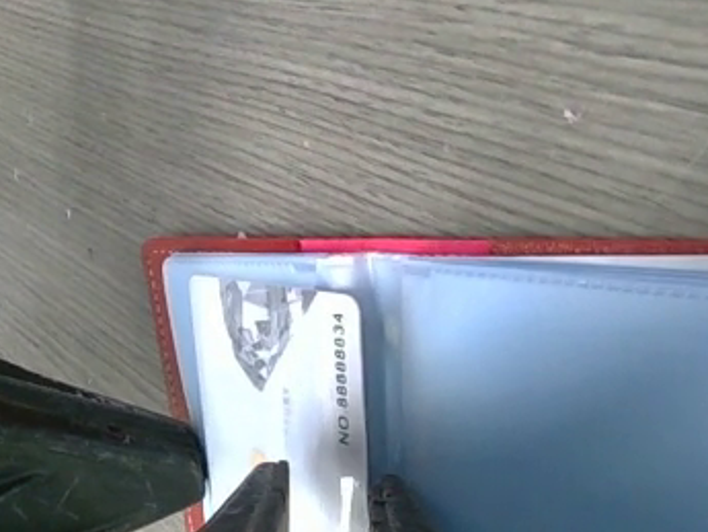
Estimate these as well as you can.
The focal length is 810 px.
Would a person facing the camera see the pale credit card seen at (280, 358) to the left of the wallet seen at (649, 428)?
no
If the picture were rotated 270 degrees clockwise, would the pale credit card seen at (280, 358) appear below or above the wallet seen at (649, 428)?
below
